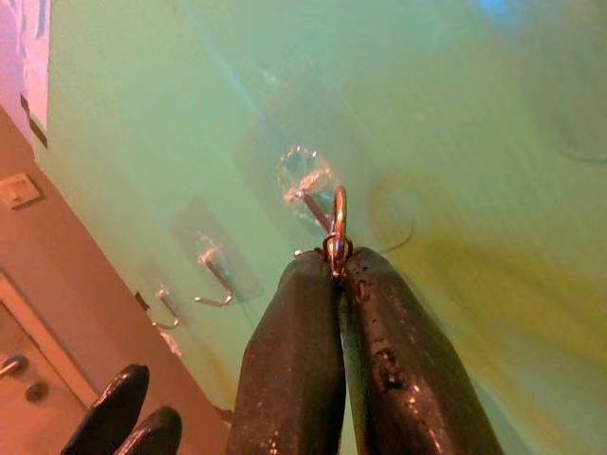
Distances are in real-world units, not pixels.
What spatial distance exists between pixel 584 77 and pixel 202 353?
34.1 cm

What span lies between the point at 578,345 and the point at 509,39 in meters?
0.081

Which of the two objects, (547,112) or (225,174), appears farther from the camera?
(225,174)

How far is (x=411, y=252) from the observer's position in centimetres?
12.4

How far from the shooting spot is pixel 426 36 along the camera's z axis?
0.093 m

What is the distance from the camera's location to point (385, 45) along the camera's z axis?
0.100 meters

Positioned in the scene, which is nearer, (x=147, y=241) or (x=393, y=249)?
(x=393, y=249)

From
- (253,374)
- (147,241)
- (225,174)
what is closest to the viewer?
(253,374)

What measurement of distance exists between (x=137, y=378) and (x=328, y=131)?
22.2 cm

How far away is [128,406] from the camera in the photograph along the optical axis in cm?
25.3

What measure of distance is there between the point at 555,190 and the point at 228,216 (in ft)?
0.477

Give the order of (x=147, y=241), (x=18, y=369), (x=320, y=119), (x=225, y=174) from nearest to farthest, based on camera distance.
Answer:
(x=320, y=119)
(x=225, y=174)
(x=147, y=241)
(x=18, y=369)

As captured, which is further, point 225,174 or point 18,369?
point 18,369

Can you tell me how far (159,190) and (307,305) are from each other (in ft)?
0.639

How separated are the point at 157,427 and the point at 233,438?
0.538 ft

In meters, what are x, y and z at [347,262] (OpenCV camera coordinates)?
(0.010, 0.009, 0.091)

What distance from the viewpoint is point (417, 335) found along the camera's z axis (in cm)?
6.4

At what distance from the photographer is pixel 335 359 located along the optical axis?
63mm

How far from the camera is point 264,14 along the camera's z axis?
0.404 feet

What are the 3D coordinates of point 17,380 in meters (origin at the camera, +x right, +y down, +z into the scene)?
(-0.684, 0.377, 0.913)

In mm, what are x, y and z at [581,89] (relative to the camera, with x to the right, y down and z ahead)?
(57, -28, 79)

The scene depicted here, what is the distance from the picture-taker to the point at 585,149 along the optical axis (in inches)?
3.28

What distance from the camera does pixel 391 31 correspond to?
3.85 inches
